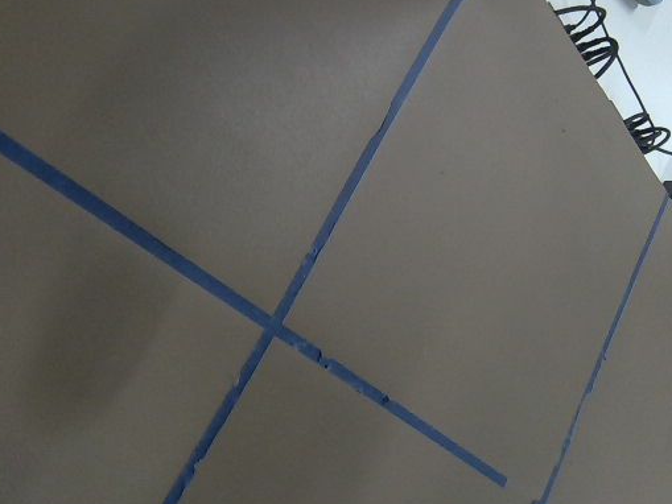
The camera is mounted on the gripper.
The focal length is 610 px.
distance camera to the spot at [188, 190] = 0.379m
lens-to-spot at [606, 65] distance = 0.686m
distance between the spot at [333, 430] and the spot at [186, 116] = 0.252m
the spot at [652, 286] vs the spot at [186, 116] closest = The spot at [186, 116]
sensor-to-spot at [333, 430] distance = 0.464m
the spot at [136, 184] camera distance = 0.359m
